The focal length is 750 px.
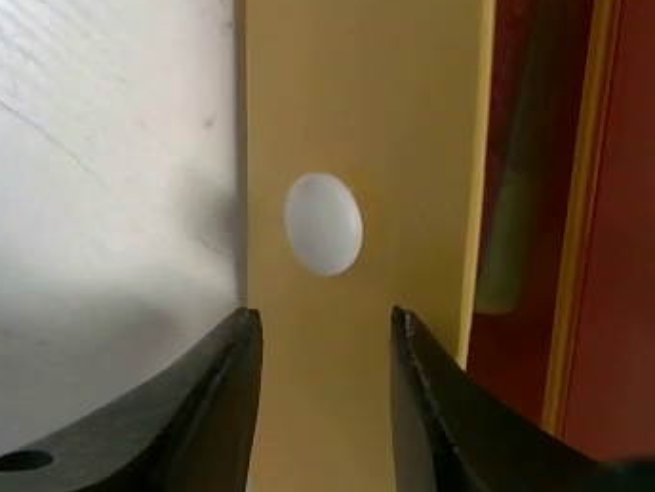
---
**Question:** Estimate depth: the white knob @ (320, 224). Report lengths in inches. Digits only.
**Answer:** 6.3

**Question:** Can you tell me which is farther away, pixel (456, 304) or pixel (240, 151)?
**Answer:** pixel (240, 151)

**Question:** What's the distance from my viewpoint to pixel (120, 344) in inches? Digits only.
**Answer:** 7.0

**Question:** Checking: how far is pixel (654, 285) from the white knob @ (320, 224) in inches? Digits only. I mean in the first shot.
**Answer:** 2.7

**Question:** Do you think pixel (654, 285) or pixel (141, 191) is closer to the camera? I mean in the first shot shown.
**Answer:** pixel (654, 285)

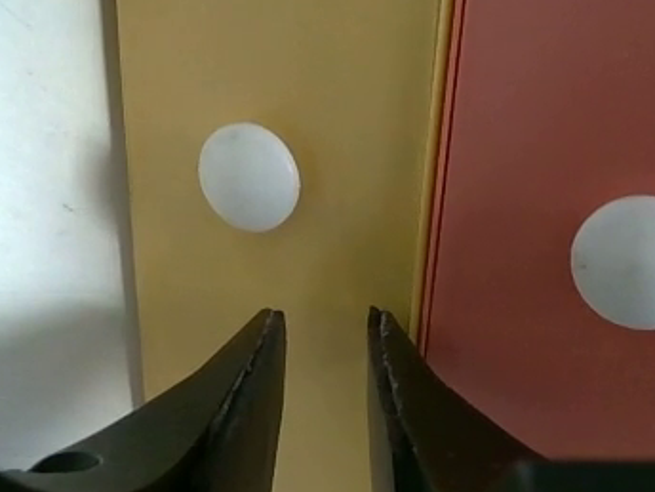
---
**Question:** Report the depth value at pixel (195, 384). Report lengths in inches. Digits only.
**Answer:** 4.1

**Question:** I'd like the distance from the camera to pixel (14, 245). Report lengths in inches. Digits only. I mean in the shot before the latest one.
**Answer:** 6.1

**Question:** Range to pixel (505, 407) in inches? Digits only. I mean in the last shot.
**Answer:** 5.3

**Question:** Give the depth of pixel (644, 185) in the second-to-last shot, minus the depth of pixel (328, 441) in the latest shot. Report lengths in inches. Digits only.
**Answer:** -0.8

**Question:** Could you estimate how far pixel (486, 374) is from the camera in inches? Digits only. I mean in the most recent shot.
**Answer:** 5.3

